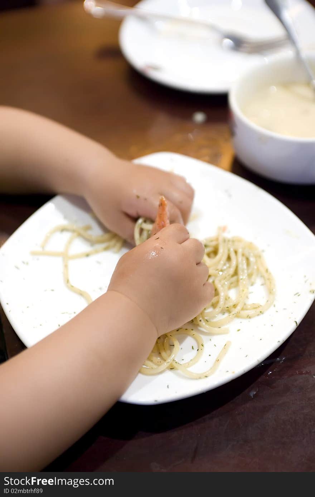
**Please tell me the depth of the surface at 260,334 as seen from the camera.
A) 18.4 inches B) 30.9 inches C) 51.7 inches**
A) 18.4 inches

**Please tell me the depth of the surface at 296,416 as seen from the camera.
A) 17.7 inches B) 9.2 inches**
A) 17.7 inches

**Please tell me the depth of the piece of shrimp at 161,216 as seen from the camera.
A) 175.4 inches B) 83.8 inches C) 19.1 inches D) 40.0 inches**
C) 19.1 inches

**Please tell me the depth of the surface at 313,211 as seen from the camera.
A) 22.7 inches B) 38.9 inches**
A) 22.7 inches

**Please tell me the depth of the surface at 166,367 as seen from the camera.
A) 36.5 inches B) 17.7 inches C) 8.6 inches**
B) 17.7 inches

